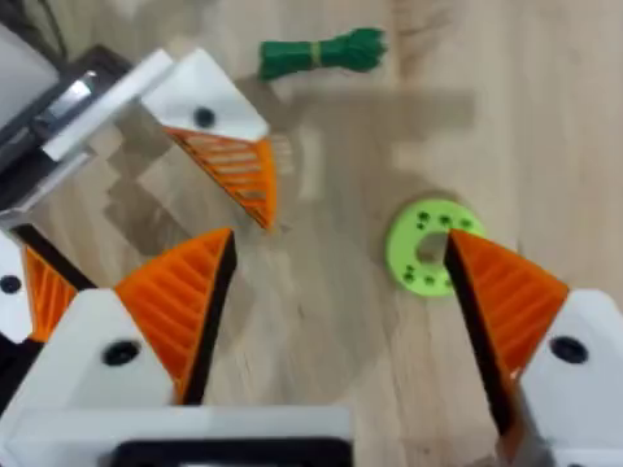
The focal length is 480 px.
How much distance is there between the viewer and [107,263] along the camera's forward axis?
0.45 metres

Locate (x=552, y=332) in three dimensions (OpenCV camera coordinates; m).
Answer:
(0.063, 0.026, 0.122)

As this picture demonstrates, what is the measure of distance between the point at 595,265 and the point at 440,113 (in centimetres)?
20.9

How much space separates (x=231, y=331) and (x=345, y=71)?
262 millimetres

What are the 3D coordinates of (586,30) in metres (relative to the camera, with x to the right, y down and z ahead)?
(0.226, -0.167, 0.377)

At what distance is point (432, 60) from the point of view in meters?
0.39

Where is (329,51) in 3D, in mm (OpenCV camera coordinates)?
(14, -143, 369)

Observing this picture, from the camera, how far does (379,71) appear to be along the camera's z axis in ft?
1.29

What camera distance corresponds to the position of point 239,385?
480 millimetres

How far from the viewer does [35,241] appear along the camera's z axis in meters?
0.26

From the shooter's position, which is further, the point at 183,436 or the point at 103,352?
the point at 103,352

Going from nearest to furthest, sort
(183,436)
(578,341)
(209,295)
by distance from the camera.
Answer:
1. (183,436)
2. (578,341)
3. (209,295)

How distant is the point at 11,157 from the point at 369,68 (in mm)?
262

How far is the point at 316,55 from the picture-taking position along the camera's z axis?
0.37 meters

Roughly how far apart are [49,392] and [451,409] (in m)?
0.45

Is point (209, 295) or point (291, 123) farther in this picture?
point (291, 123)

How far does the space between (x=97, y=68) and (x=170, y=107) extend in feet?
0.12

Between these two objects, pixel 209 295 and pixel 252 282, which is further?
pixel 252 282

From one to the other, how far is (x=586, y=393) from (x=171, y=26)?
389mm

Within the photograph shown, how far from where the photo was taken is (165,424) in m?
0.10

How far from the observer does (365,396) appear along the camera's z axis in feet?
1.57

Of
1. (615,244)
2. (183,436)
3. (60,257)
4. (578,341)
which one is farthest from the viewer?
(615,244)

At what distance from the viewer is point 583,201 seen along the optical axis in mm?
419
